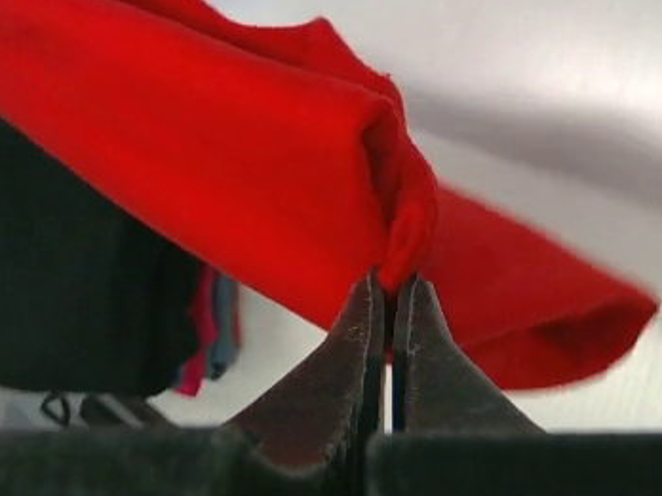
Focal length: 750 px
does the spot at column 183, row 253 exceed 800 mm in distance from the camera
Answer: no
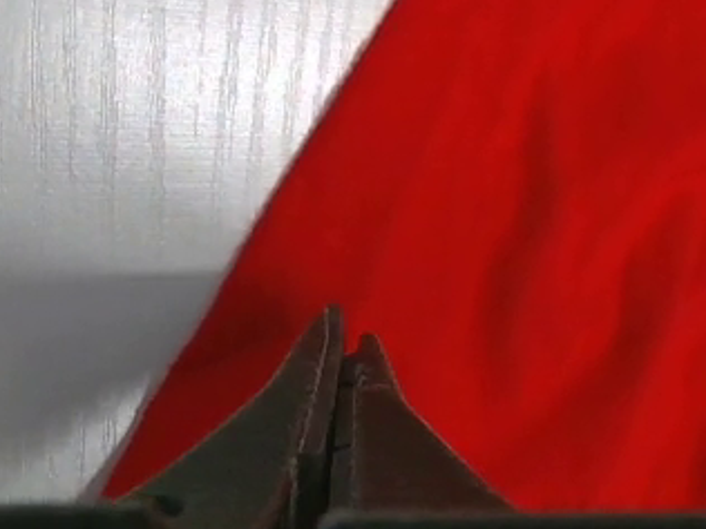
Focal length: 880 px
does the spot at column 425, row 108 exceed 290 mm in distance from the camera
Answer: no
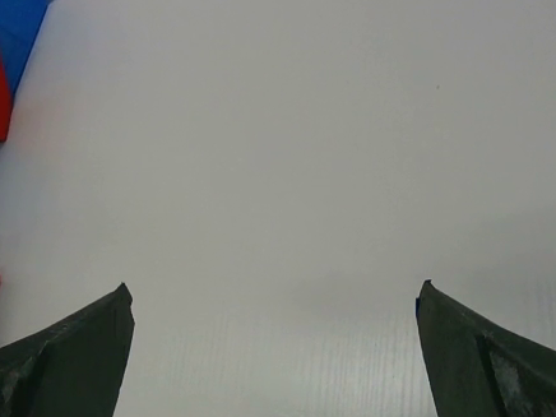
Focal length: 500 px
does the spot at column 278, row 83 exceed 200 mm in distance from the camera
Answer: yes
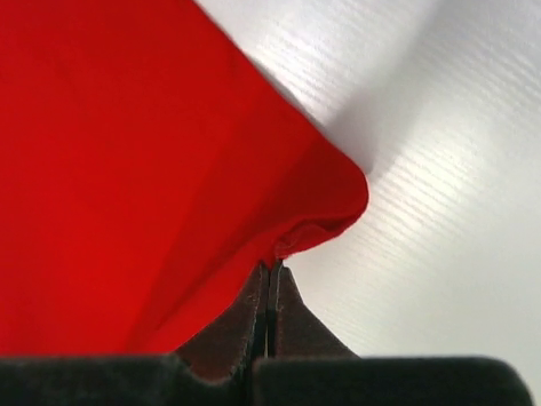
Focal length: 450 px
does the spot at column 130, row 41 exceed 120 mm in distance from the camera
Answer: yes
